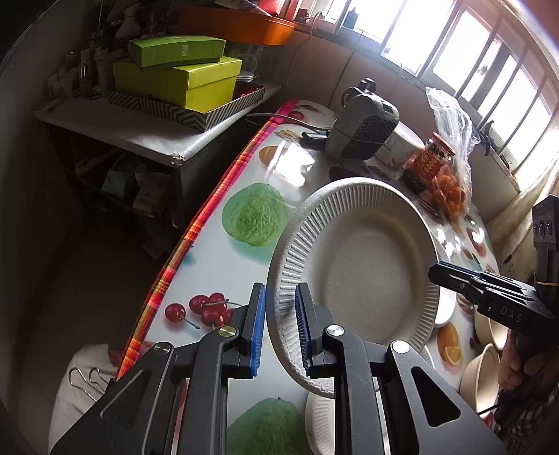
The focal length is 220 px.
Which one is farther, camera-wise: pixel (305, 375) or pixel (240, 156)? Use a full sentence.
Depth comparison of pixel (305, 375) and pixel (240, 156): the farther is pixel (240, 156).
Which one is closer to the lens, pixel (462, 212) or pixel (251, 223), in this image? Use a full sentence.
For pixel (462, 212) versus pixel (251, 223), closer to the camera is pixel (251, 223).
Compute the depth of pixel (336, 217) in camera coordinates. Report lengths in mm. Use a full sentence.
From where the picture was taken, pixel (336, 217) is about 144 millimeters away.
